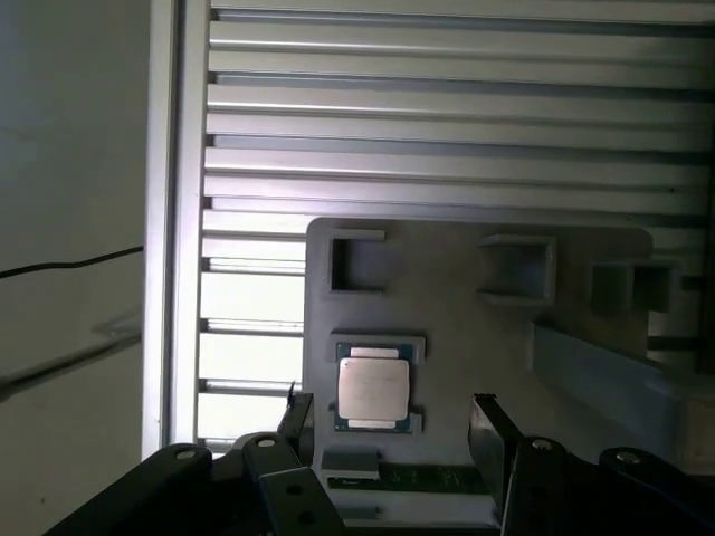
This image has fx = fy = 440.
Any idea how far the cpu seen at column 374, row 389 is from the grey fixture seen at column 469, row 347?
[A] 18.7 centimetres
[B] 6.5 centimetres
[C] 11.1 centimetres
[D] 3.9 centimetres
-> B
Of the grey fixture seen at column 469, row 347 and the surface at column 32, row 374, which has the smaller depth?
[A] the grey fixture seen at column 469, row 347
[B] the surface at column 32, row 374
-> A
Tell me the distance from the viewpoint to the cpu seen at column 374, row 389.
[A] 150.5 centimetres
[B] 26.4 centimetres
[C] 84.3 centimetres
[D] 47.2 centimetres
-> B
